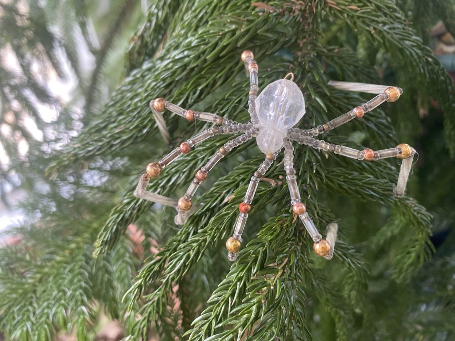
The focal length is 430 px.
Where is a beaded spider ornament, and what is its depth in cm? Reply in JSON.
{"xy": [270, 144], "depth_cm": 13.9}
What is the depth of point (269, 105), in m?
0.139
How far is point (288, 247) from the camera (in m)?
0.135
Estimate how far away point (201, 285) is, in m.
0.180
